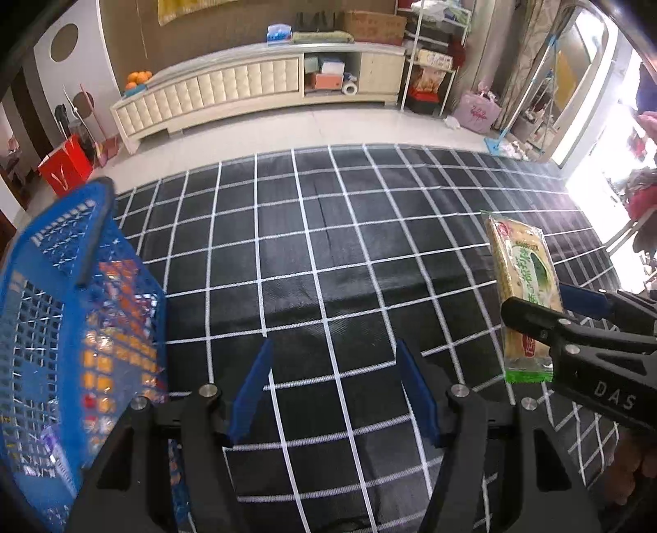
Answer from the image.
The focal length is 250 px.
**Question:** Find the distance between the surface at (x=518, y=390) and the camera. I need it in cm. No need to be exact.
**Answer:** 17 cm.

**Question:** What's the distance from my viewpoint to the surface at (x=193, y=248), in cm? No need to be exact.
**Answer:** I'd estimate 23 cm.

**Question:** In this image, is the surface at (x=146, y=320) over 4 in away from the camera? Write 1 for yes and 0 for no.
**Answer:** 1

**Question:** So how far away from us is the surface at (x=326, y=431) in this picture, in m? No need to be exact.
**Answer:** Around 0.16 m.

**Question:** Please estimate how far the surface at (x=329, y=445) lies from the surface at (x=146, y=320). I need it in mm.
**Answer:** It's about 166 mm.

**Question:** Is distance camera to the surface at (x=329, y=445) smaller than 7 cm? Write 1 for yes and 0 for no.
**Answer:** 0

